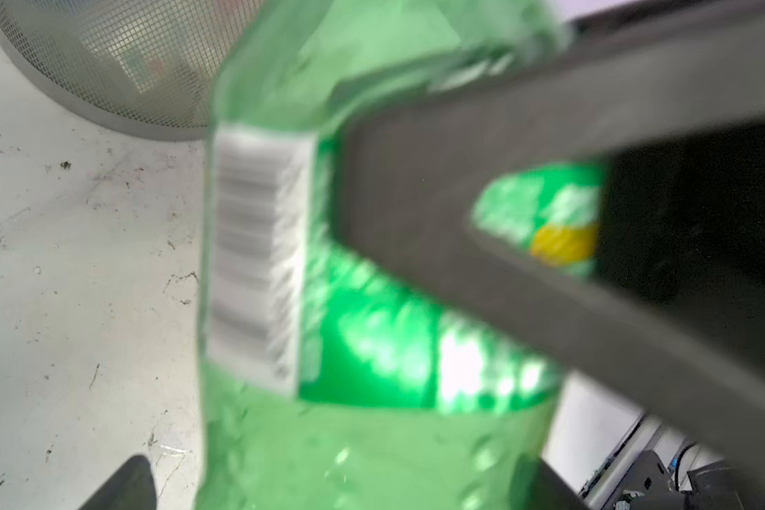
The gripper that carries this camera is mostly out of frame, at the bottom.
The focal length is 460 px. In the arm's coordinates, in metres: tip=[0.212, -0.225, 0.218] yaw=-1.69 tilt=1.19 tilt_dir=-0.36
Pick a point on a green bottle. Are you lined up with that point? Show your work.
Green bottle: pixel (385, 393)
Going straight down, the gripper lands at: (336, 488)
Error right in the picture ≈ -0.017 m (measured parallel to the ground, though from here the point appears right of the landing spot)
Error up in the picture ≈ 0.003 m
Picture right, in the arm's axes = (cos(yaw), sin(yaw)) = (cos(-1.69), sin(-1.69)) = (-0.119, -0.993)
Picture up, in the arm's axes = (-sin(yaw), cos(yaw)) = (0.993, -0.119)
Move = error right · picture right + error up · picture up = -0.017 · (-0.119, -0.993) + 0.003 · (0.993, -0.119) = (0.005, 0.017) m
Goal = tip + move = (0.212, -0.225) + (0.005, 0.017) = (0.217, -0.208) m
Distance to move = √(0.005² + 0.017²) = 0.018 m
Lined up (within 0.02 m)? 0.018 < 0.02, so yes
